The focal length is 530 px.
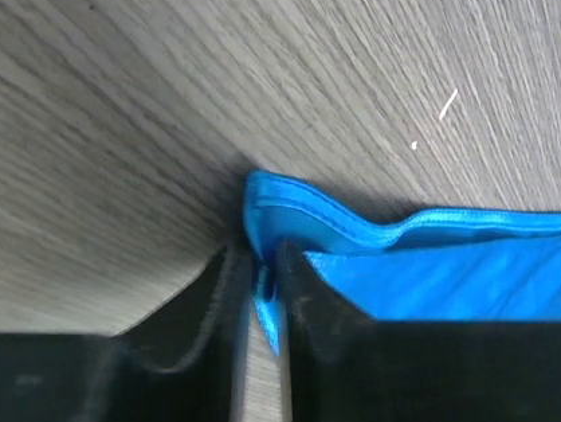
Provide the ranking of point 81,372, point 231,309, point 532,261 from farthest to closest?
1. point 532,261
2. point 231,309
3. point 81,372

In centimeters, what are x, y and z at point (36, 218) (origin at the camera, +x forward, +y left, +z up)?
(11.3, 5.3, -0.2)

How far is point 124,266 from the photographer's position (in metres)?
0.134

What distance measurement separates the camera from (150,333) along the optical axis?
0.080m

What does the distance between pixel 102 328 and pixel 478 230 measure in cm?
16.3

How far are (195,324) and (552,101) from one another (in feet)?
0.632

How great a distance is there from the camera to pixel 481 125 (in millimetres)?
194

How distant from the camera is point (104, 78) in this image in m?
0.105

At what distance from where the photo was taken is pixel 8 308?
4.75 inches

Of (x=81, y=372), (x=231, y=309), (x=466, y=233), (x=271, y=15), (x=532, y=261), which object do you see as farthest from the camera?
(x=532, y=261)

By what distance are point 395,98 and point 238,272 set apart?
0.079 metres

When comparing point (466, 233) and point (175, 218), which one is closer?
point (175, 218)

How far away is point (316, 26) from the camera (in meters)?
0.128

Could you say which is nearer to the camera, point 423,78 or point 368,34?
point 368,34

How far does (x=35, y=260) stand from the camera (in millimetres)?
118

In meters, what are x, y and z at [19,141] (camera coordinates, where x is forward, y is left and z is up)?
(0.102, 0.051, 0.014)

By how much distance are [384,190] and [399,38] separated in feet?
0.175

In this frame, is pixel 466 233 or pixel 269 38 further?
pixel 466 233

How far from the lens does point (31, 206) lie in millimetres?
111

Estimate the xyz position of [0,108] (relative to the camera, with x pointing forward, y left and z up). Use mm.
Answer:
(97, 53, 19)

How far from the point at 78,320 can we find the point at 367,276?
0.336 feet

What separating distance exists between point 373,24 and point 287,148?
0.040m

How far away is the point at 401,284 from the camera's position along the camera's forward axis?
21.3 centimetres
